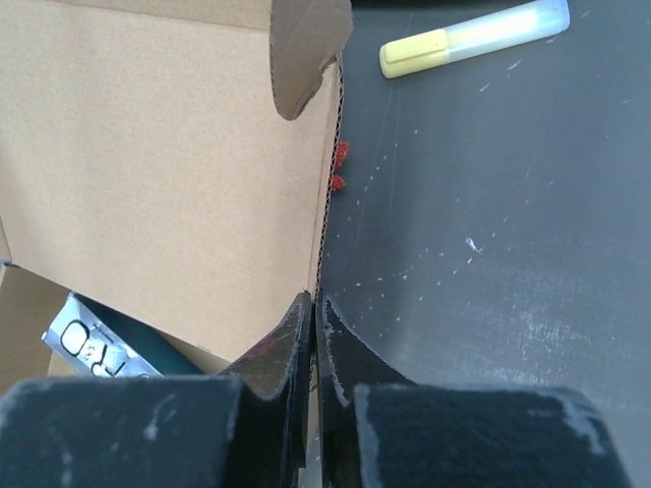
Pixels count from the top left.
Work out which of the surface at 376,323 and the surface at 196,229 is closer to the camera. the surface at 196,229
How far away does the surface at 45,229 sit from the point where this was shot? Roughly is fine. about 0.25 m
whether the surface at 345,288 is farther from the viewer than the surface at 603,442 yes
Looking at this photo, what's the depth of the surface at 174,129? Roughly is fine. about 0.19 m
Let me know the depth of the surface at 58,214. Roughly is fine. about 0.24 m
